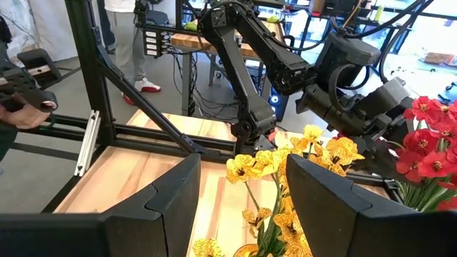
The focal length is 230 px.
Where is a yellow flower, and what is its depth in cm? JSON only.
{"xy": [254, 220], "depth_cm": 21.1}
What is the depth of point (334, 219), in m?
0.071
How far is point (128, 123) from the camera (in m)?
0.680
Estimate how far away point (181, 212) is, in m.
0.072
